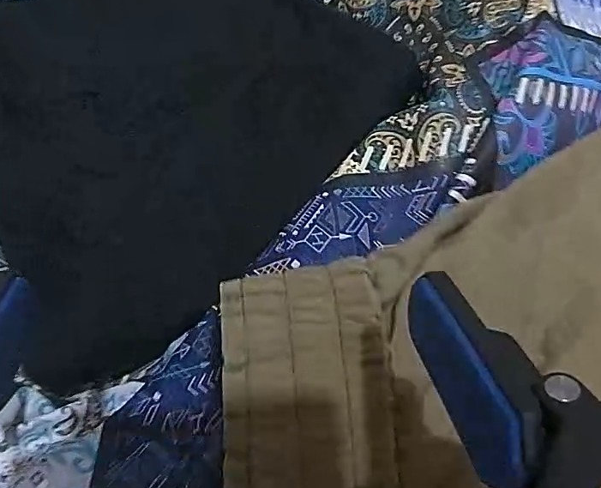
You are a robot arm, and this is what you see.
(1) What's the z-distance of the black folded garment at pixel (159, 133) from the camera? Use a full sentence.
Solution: The black folded garment at pixel (159, 133) is at a depth of 29.0 centimetres.
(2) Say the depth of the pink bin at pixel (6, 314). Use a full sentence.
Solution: I don't see a pink bin.
